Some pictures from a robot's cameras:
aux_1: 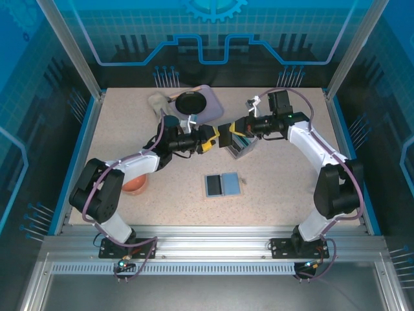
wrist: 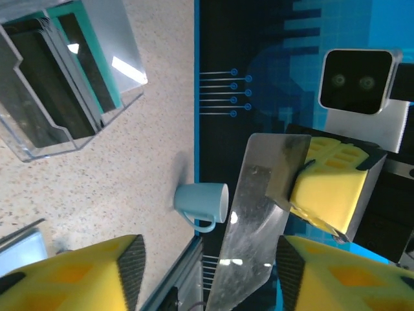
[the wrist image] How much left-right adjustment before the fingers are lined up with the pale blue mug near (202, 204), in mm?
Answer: Looks like 18 millimeters left.
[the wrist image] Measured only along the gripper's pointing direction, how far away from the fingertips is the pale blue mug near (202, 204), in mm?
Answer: The pale blue mug near (202, 204): 344 millimeters.
